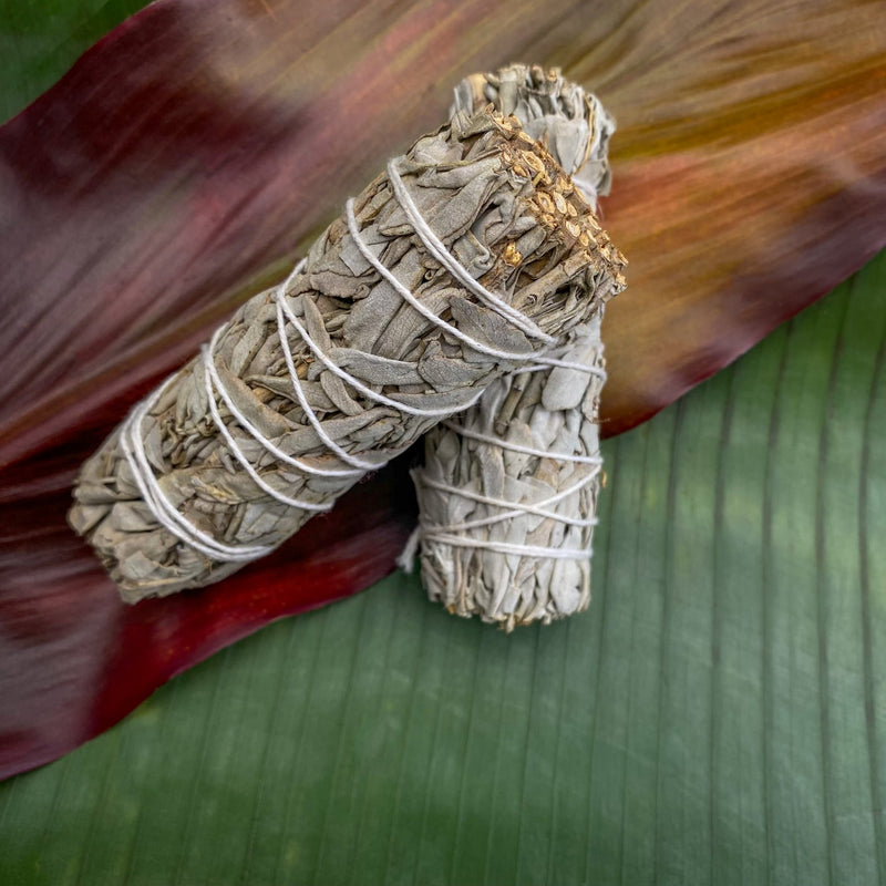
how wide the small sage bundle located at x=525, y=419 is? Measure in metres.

0.030

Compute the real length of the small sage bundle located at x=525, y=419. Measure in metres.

0.103

